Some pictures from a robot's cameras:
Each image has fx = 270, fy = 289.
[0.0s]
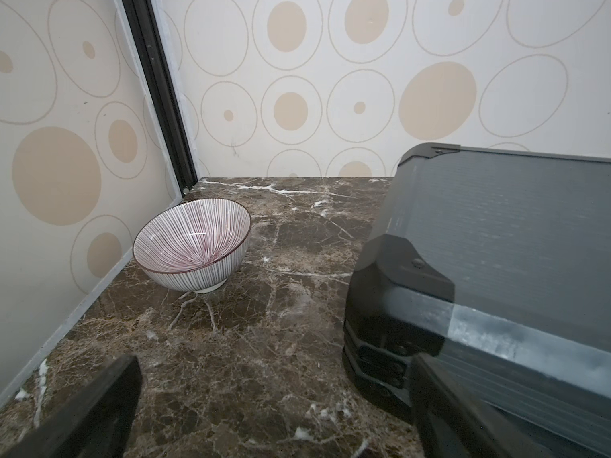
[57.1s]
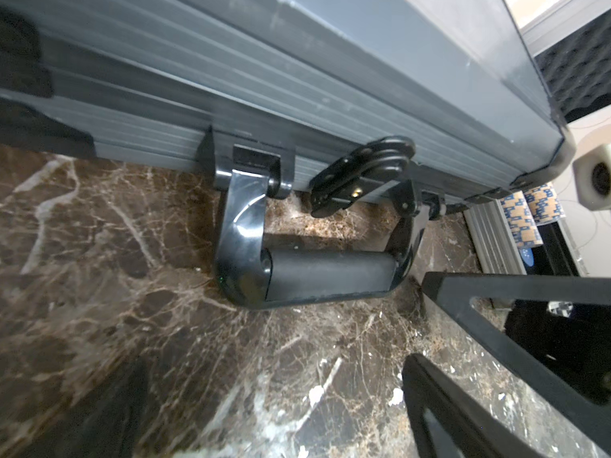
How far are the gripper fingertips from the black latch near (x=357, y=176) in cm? around 8.5 centimetres
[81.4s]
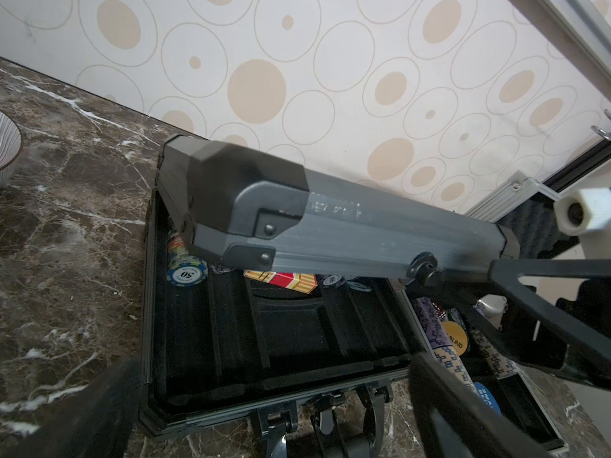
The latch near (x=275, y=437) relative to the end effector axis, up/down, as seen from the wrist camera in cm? down: 15.0 centimetres
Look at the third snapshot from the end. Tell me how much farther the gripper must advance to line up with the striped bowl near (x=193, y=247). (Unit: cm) around 20.0 centimetres
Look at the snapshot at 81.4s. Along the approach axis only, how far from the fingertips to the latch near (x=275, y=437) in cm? around 5.2 centimetres
